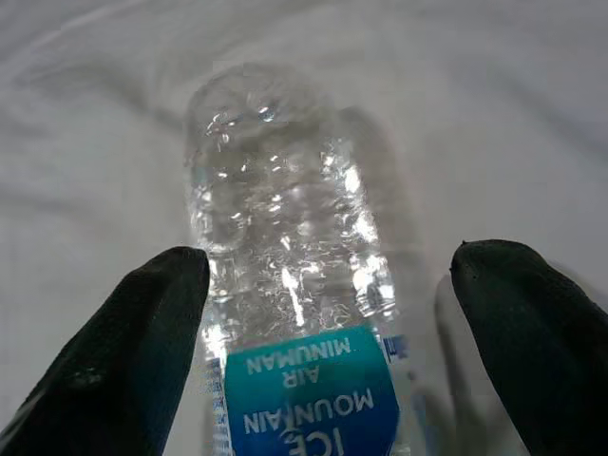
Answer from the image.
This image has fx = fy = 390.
Q: Let me know how far beyond point [557, 302] point [87, 182] sits along the viewing direction. Report lengths in cm. Leave out the unit.
A: 10.7
Q: Please report the distance between the lens and point [132, 344]. Report lengths in cm. Leave out the unit.
A: 6.1
Q: Of point [33, 280] and point [401, 176], which has the smaller depth?
A: point [401, 176]
